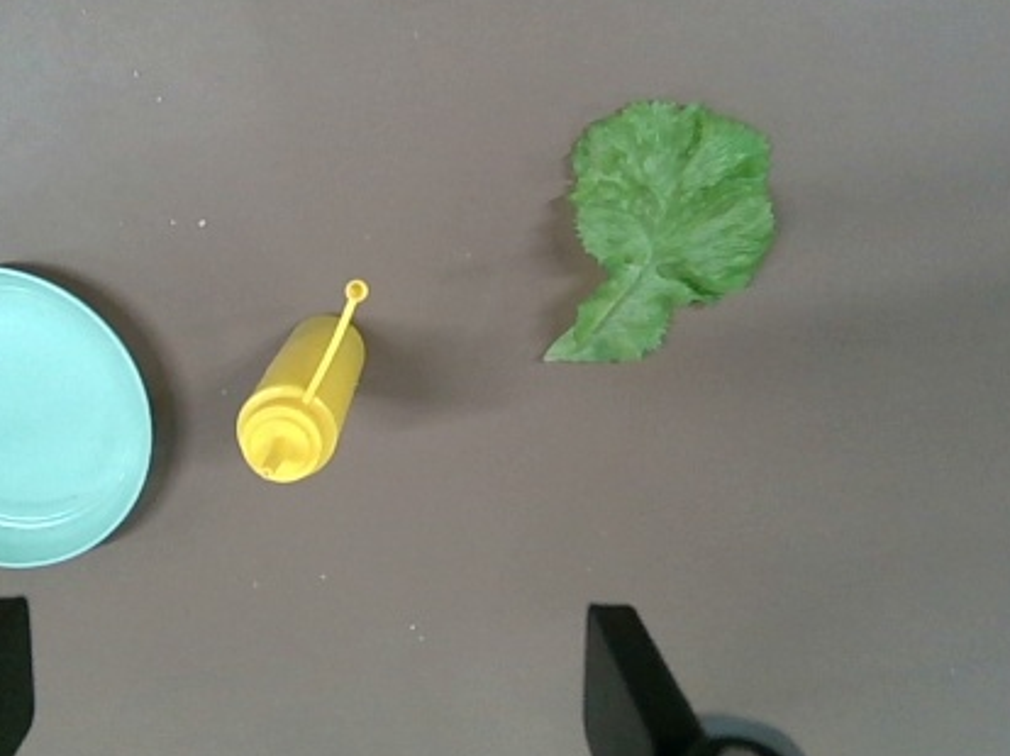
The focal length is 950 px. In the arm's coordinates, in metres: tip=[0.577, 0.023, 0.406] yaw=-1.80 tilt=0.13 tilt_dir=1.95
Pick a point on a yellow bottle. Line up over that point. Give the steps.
Yellow bottle: at (293, 413)
Where the gripper would land: (424, 254)
Offset right in the picture ~ -0.054 m
Offset up in the picture ~ -0.051 m
Picture right, in the arm's axes = (cos(yaw), sin(yaw)) = (cos(-1.80), sin(-1.80)) = (-0.227, -0.974)
Picture up, in the arm's axes = (-sin(yaw), cos(yaw)) = (0.974, -0.227)
Move = offset right * picture right + offset up * picture up = -0.054 * (-0.227, -0.974) + (-0.051) * (0.974, -0.227) = (-0.037, 0.064) m
Target = tip + move = (0.577, 0.023) + (-0.037, 0.064) = (0.540, 0.087) m
Length of the move = sqrt((-0.037)**2 + 0.064**2) = 0.074 m
Already lined up (within 0.02 m)? 0.074 >= 0.02, so no
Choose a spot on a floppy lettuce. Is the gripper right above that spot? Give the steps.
Floppy lettuce: at (674, 215)
Where the gripper would land: (424, 254)
Offset right in the picture ~ 0.143 m
Offset up in the picture ~ 0.023 m
Picture right, in the arm's axes = (cos(yaw), sin(yaw)) = (cos(-1.80), sin(-1.80)) = (-0.227, -0.974)
Picture up, in the arm's axes = (-sin(yaw), cos(yaw)) = (0.974, -0.227)
Move = offset right * picture right + offset up * picture up = 0.143 * (-0.227, -0.974) + 0.023 * (0.974, -0.227) = (-0.010, -0.145) m
Target = tip + move = (0.577, 0.023) + (-0.010, -0.145) = (0.567, -0.122) m
Length of the move = sqrt((-0.010)**2 + (-0.145)**2) = 0.145 m
Lined up (within 0.02 m)? 0.145 >= 0.02, so no
